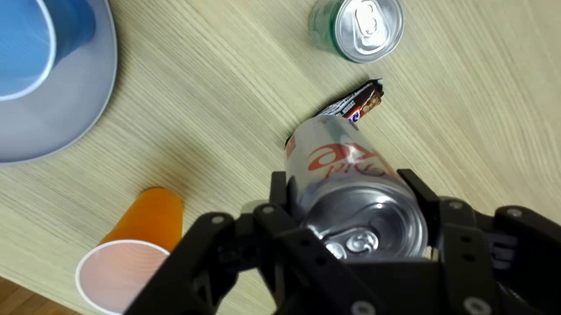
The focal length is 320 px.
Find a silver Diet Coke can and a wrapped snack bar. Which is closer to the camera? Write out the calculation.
Silver Diet Coke can: at (346, 162), depth ~ 14.1 cm
Wrapped snack bar: at (356, 103), depth ~ 35.4 cm
Compare the depths: 14.1 < 35.4
Closer: silver Diet Coke can
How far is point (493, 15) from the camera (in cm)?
35.5
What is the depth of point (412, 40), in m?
0.354
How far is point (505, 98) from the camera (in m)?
0.401
